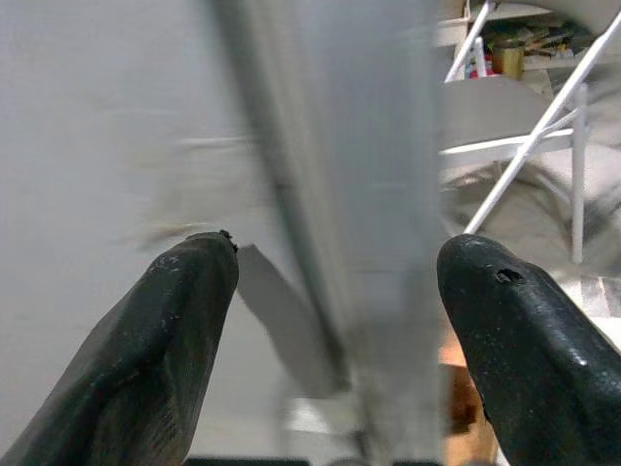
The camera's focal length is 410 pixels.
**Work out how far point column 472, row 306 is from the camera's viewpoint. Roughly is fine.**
8 centimeters

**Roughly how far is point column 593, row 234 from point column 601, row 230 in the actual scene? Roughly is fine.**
2 centimeters

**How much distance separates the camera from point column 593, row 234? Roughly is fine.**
94 centimeters

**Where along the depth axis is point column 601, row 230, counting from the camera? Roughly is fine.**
95 centimeters

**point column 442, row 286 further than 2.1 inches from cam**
yep

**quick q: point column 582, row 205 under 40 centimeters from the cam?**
nope

